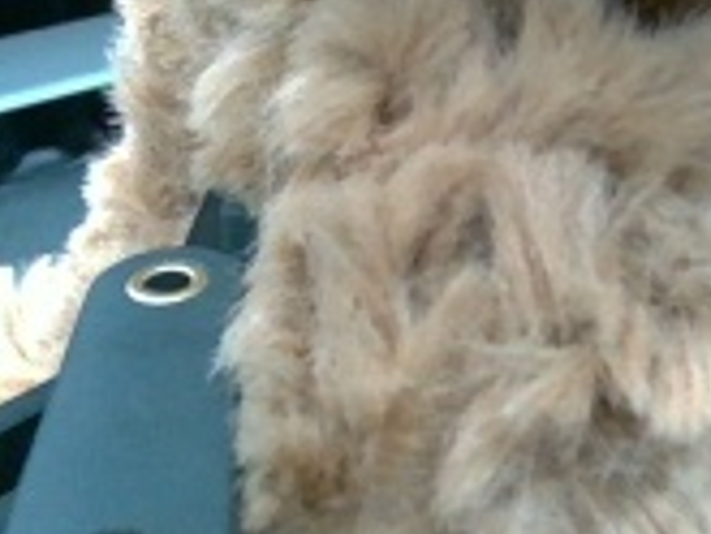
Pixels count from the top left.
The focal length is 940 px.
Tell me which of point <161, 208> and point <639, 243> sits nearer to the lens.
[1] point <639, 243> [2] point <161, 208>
1
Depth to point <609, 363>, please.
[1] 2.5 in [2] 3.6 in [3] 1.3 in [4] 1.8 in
1
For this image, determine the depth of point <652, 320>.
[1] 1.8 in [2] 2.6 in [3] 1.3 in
2
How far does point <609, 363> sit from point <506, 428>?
0.3 in
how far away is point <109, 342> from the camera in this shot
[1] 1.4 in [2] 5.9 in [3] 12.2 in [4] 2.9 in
4
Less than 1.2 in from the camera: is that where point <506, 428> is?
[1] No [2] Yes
1
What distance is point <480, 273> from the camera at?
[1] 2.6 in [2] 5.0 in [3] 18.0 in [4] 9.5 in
1
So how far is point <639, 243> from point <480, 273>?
0.5 in
